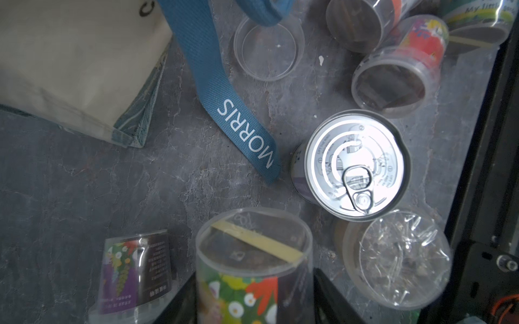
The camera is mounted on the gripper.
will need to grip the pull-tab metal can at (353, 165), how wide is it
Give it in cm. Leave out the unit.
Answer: 7.5
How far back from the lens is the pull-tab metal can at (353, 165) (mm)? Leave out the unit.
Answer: 135
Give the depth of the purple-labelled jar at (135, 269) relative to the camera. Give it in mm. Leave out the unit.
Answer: 165
